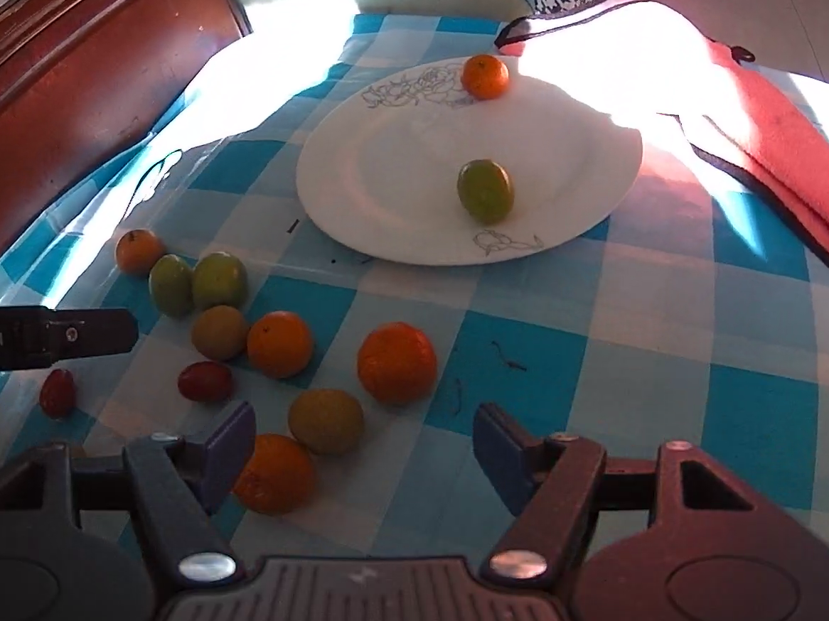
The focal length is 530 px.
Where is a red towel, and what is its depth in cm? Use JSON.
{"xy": [742, 125], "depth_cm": 22.2}
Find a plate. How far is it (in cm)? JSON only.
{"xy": [378, 167], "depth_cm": 31.5}
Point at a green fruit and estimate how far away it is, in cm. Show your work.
Pixel: (485, 189)
Edges: (466, 209), (506, 170)
Apparent span = √((506 − 466)² + (209 − 170)²) = 56 px
Physical span ≈ 2.7 cm
Depth = focal length × physical span ÷ apparent span = 530 × 2.7 ÷ 56 = 25.6 cm
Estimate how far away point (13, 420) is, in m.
0.275
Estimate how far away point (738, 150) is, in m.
0.231
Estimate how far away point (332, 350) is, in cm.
24.5
